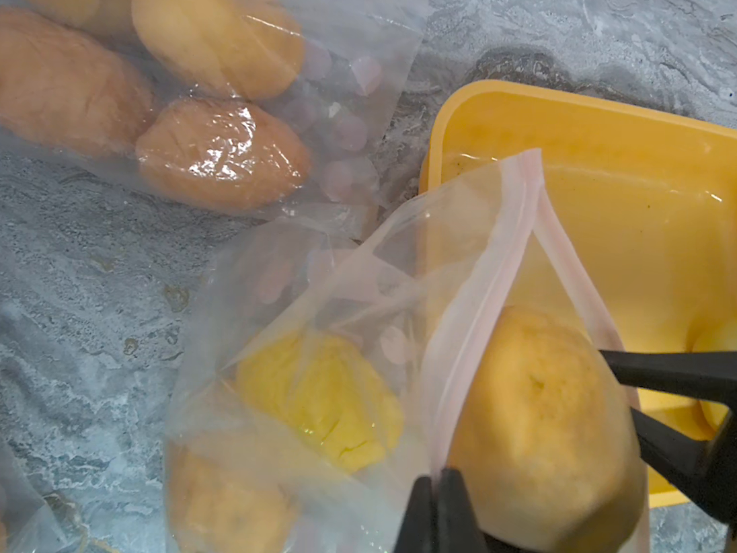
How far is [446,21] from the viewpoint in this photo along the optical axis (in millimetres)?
347

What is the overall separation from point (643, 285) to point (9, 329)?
16.88 inches

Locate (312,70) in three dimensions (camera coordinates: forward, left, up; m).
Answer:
(0.320, 0.038, 0.137)

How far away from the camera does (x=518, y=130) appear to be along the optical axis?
1.035 ft

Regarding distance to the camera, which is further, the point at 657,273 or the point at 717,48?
the point at 717,48

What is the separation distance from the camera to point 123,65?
0.250m

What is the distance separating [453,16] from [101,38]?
0.794 ft

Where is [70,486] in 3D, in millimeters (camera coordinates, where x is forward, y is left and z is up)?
(272, 151, -100)

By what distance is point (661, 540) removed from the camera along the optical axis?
0.340 m

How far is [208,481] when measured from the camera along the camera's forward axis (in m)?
0.234

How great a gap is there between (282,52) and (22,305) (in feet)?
0.616

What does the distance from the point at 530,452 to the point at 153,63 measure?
0.839 feet

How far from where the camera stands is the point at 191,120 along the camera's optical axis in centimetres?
24.6

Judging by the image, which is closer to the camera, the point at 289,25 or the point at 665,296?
the point at 289,25

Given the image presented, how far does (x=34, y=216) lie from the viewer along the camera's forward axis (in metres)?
0.280

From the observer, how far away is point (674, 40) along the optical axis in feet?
1.312

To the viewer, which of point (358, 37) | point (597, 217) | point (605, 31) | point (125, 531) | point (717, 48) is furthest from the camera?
point (717, 48)

